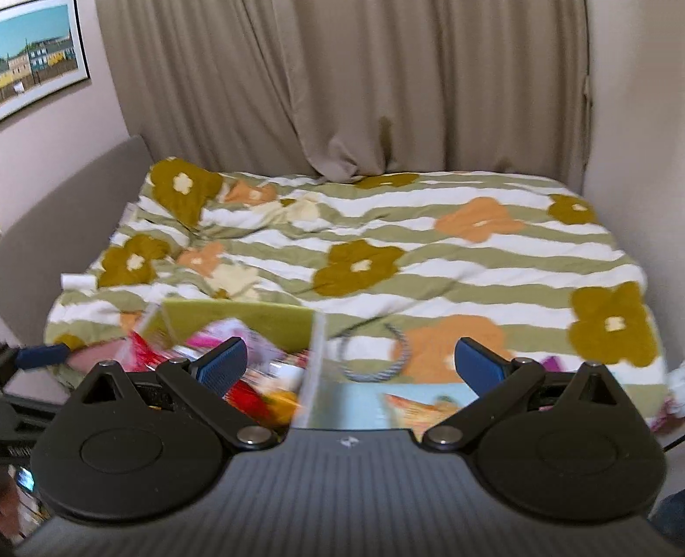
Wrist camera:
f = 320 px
So which is further, the box at (240, 314) or the quilt at (430, 257)?
=> the quilt
Report the depth value at the orange bag at (419, 405).
=> about 30.0 cm
Please tell me the depth of the spot at pixel (152, 105) as seen from the camera.
=> about 119.2 cm
The spot at pixel (347, 189) — depth?
=> about 113.2 cm
Relative to the camera, is the spot at pixel (101, 201) farther off than the spot at pixel (212, 15)? Reply YES or NO.
=> YES
